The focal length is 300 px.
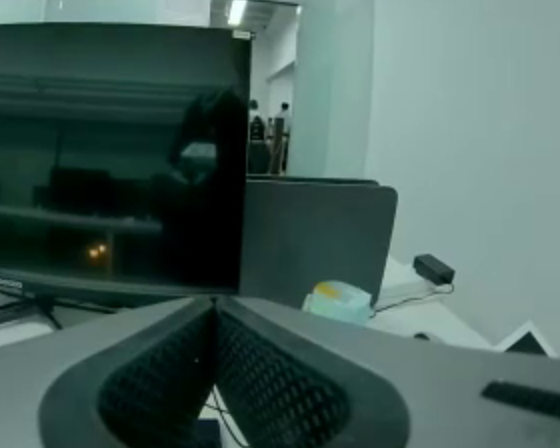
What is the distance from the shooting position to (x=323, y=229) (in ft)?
1.982

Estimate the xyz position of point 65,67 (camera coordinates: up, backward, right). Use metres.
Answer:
(0.209, -0.309, -0.294)

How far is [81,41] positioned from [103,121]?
0.405ft

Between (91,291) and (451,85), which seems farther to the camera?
(451,85)

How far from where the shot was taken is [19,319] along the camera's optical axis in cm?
47.1

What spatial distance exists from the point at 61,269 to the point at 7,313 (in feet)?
0.776

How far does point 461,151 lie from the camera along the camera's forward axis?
65.07 inches

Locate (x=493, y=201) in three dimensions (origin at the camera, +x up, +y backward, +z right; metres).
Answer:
(0.073, -1.483, 1.110)

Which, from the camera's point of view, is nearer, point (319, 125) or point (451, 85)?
point (451, 85)

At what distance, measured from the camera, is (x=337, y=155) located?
301.8cm

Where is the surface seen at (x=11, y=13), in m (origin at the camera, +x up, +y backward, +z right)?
(2.463, -2.151, -3.237)

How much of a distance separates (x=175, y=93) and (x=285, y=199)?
284 millimetres

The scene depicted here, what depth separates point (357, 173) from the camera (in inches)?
106.93

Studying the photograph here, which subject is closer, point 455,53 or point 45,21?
point 455,53

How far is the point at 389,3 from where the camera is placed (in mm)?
2015

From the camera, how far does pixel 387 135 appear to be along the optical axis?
2.287 metres

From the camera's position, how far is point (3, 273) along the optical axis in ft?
1.206

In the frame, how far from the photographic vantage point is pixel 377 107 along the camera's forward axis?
7.779 feet

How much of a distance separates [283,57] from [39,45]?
3.929 m

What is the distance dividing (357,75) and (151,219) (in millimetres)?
2707

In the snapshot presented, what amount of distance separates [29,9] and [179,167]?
414.1 centimetres

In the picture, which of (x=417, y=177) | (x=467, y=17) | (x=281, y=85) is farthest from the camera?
(x=281, y=85)

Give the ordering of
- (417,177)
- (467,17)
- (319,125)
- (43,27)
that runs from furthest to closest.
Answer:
(319,125)
(417,177)
(467,17)
(43,27)
